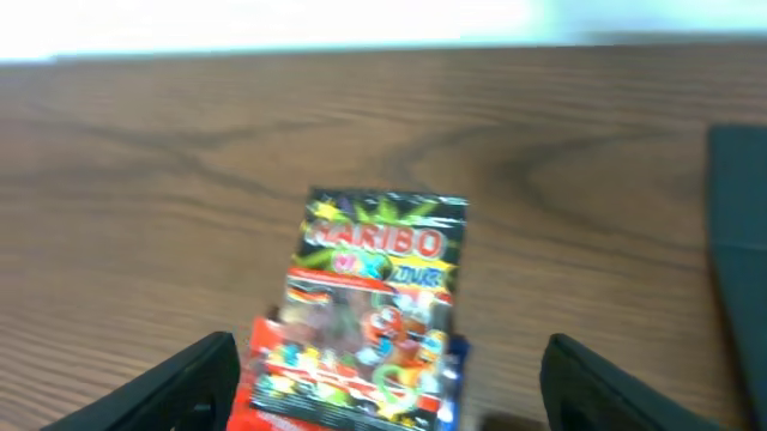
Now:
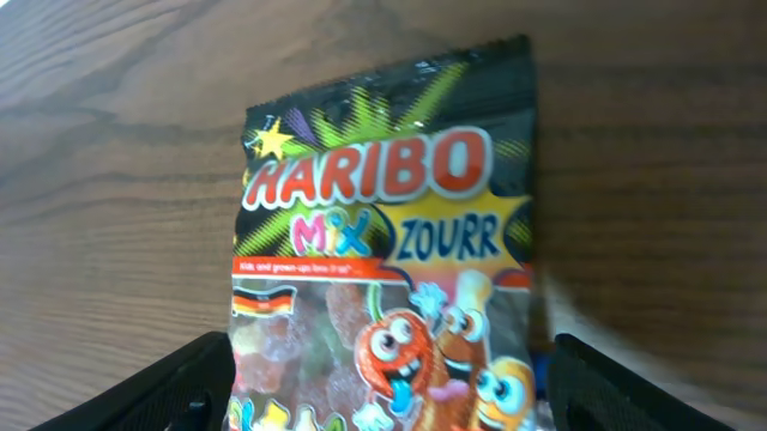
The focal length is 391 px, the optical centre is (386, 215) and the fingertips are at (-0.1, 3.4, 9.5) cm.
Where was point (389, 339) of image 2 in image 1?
[380, 318]
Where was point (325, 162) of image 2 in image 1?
[359, 228]
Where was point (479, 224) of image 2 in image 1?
[433, 272]
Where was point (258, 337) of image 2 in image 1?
[302, 313]
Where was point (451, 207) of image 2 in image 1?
[421, 263]
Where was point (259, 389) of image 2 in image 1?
[300, 339]
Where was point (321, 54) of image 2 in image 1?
[365, 174]
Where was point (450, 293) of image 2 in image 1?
[414, 301]
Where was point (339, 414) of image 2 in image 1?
[349, 353]
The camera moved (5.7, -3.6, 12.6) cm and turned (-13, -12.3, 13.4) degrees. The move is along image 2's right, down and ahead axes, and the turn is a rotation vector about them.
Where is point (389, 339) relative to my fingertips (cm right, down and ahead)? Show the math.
In image 1: (380, 318)
Lens distortion: small
Corrected for the turn = (380, 318) rotated by (13, 12.3, -13.4) degrees = (477, 218)
Shift in y = 218 - 339 = -121 px
Pixels from centre = 218 - 215 = 3 px
Depth = (focal length · move down - pixels from centre · move ahead) / shift = (391 · (-3.6) - 3 · 12.6) / (-121) = (-1407.6 - 37.8) / (-121) = -1445.4 / (-121) = 11.9 cm
Right of the camera = (x - centre x) · depth / focal length = (389 - 386) · 11.9 / 391 = 0.1 cm
Down from the camera = (y - centre y) · depth / focal length = (339 - 215) · 11.9 / 391 = 3.8 cm
From the fingertips = (right, down, depth) - fingertips = (0.1, 3.8, 11.9) - (-0.1, 3.4, 9.5) = (0.2, 0.4, 2.4) cm
Between the fingers? no
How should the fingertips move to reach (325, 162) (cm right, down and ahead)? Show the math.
In image 1: (359, 228)
Lens distortion: small
Corrected for the turn = (359, 228) rotated by (13, 12.3, -13.4) degrees = (436, 135)
Shift in x = 436 - 325 = 111 px
Pixels from centre = 436 - 386 = 50 px
Depth = (focal length · move right - pixels from centre · move ahead) / shift = (391 · 5.7 - 50 · 12.6) / 111 = (2228.7 - 630) / 111 = 1598.7 / 111 = 14.4 cm
Right of the camera = (x - centre x) · depth / focal length = (325 - 386) · 14.4 / 391 = -2.2 cm
Down from the camera = (y - centre y) · depth / focal length = (162 - 215) · 14.4 / 391 = -2.0 cm
From the fingertips = (right, down, depth) - fingertips = (-2.2, -2.0, 14.4) - (-0.1, 3.4, 9.5) = (-2.1, -5.4, 4.9) cm
Between the fingers? no
